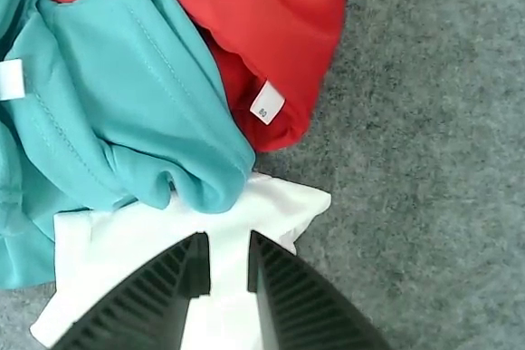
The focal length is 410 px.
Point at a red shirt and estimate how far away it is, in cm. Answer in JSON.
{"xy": [270, 14], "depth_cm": 13.7}
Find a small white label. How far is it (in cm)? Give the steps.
Location: (9, 77)
Endpoints: (7, 61), (11, 99)
Size in pixels = sqrt((11 - 7)**2 + (99 - 61)**2) = 38 px
True size ~ 1.1 cm
Distance from the camera = focal length * true size / size in pixels = 410 * 1.1 / 38 = 11.9 cm
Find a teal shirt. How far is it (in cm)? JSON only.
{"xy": [121, 121], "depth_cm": 14.3}
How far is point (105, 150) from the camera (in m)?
0.143
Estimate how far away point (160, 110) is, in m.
0.144
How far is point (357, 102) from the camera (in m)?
0.200
